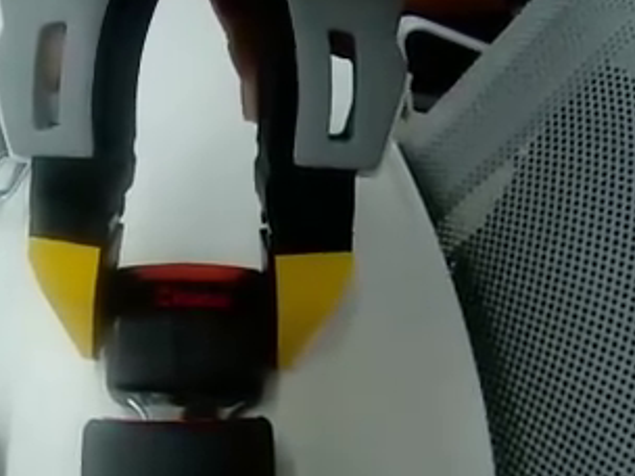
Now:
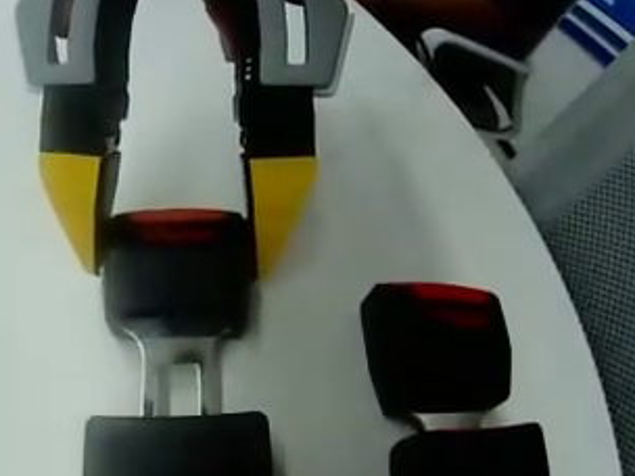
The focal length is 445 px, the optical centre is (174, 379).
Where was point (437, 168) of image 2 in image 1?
hidden
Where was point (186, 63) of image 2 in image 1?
hidden
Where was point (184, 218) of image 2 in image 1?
moved
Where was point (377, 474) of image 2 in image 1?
hidden
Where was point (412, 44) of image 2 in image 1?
hidden
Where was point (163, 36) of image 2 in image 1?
hidden
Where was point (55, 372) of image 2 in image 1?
out of view
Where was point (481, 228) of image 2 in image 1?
hidden
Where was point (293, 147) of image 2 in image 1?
moved
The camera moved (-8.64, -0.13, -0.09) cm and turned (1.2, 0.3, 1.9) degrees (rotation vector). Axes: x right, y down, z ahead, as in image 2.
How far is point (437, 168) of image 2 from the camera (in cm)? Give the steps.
Same point in image 1: hidden, so can't triangulate
Depth by eye ≈ 19.5 cm
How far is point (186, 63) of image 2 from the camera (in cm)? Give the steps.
Same point in image 1: hidden, so can't triangulate
Depth by eye ≈ 23.9 cm
